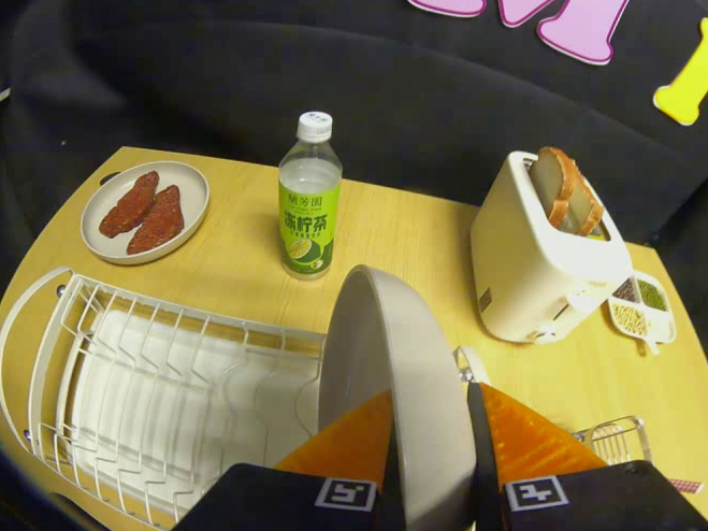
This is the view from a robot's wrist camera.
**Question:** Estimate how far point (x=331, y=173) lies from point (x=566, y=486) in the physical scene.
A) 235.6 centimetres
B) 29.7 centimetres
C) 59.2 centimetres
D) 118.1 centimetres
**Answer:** B)

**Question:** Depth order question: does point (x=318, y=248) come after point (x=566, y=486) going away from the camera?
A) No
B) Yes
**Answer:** B)

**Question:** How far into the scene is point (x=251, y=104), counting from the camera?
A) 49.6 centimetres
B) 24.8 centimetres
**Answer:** A)

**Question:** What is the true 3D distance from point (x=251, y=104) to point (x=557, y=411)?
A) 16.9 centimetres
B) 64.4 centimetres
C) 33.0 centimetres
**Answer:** B)

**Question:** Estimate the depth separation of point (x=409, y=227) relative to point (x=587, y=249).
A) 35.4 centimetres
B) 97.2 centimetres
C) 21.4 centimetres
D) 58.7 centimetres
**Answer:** C)

